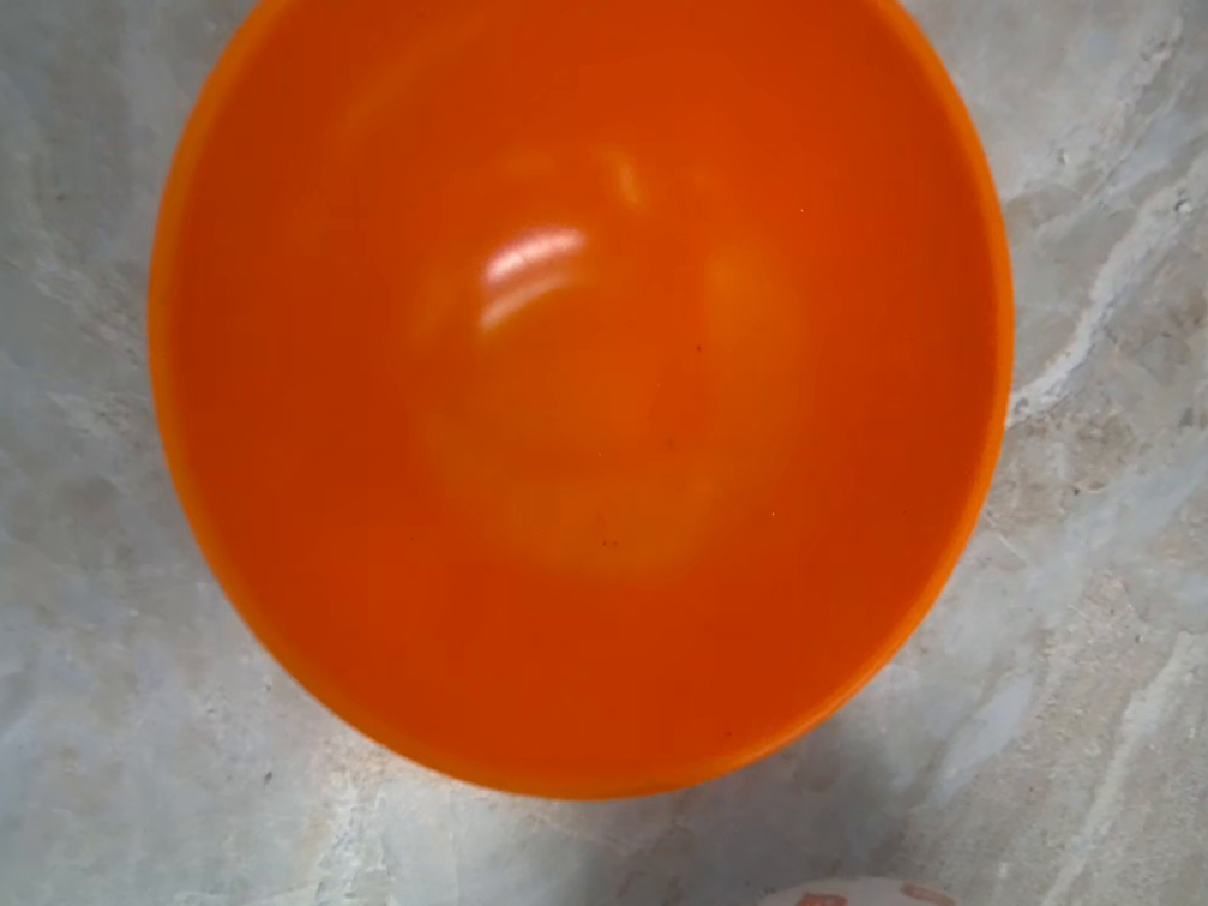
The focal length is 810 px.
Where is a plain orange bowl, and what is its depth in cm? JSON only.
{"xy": [583, 289], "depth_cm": 14.7}
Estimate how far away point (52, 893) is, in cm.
15.7
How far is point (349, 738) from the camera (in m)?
0.164
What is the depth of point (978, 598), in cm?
19.0
